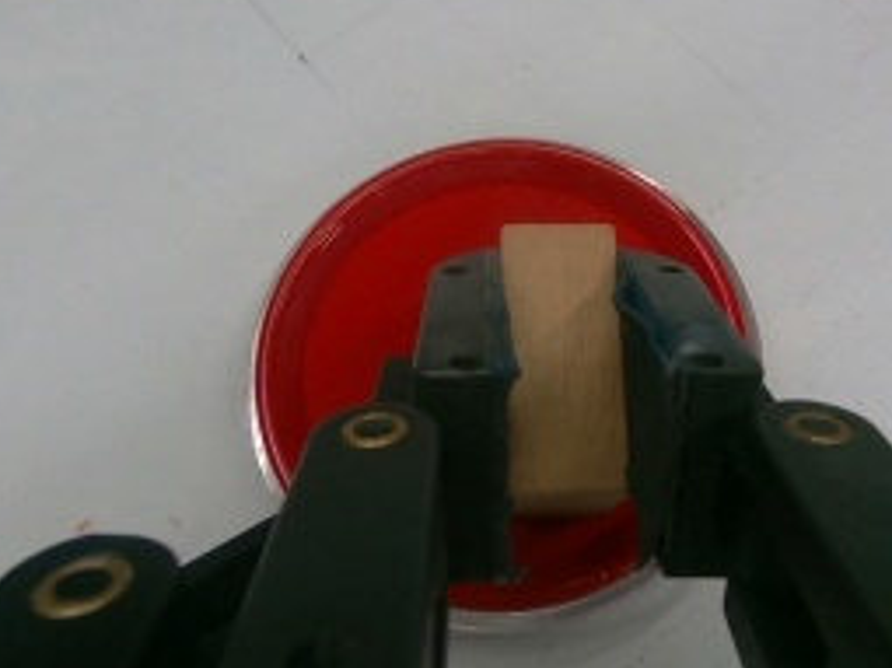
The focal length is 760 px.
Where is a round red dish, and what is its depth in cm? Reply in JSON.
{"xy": [428, 211], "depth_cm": 12.8}
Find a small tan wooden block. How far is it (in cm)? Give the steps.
Pixel: (564, 407)
Edge pixels: (558, 226), (571, 513)
Span in the image = √((571 − 558)² + (513 − 226)²) = 287 px
Physical span ≈ 4.0 cm
Distance from the camera = focal length × physical span ÷ span in the image = 760 × 4.0 ÷ 287 = 10.6 cm
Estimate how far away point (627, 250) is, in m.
0.120
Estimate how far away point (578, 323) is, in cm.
10.4
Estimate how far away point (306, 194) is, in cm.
14.6
